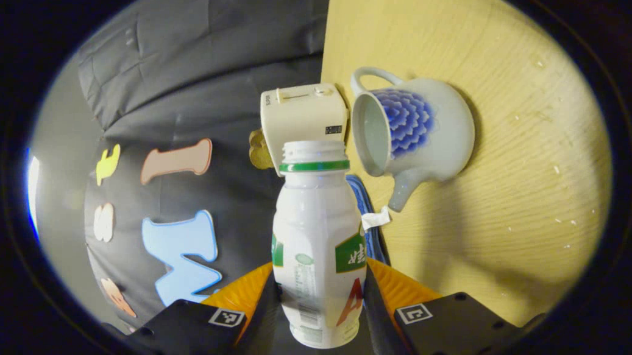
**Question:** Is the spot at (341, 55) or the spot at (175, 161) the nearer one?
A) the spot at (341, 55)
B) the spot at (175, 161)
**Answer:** A

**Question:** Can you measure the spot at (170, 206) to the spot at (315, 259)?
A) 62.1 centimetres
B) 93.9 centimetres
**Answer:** A

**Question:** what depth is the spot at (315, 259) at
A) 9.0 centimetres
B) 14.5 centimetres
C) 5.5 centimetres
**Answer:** A

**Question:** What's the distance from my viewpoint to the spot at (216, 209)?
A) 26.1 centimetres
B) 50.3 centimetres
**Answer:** B

